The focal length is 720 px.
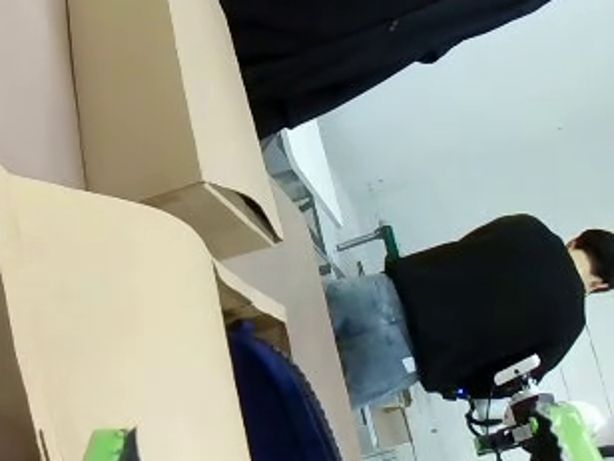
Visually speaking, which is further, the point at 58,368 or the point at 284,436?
the point at 284,436

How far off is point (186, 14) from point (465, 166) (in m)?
3.700

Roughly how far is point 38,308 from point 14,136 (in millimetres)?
192

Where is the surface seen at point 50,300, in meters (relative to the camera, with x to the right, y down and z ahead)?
(-0.098, 0.026, 0.265)

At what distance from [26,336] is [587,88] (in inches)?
153.14

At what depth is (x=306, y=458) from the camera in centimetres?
51.1

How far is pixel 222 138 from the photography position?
53.2 cm

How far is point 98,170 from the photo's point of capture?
489 millimetres

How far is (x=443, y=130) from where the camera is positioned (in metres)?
3.771

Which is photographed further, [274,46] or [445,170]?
[445,170]

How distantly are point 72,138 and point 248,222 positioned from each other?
159 millimetres

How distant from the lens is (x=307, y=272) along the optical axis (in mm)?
1202

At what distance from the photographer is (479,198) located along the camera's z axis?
4021 millimetres

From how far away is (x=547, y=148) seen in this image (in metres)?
4.069

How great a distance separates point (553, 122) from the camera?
152.38 inches

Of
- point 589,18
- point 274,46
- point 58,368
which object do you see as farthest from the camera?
point 589,18

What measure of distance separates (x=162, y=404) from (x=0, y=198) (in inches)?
4.74

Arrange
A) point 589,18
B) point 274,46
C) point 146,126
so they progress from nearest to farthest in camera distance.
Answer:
point 146,126 < point 274,46 < point 589,18

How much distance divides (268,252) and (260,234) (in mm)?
351

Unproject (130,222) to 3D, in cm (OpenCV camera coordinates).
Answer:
(-8.7, -0.4, 35.0)

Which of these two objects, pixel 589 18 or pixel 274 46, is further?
pixel 589 18

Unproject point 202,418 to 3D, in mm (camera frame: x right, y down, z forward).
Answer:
(-53, 94, 353)

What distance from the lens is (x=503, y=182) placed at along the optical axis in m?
4.036
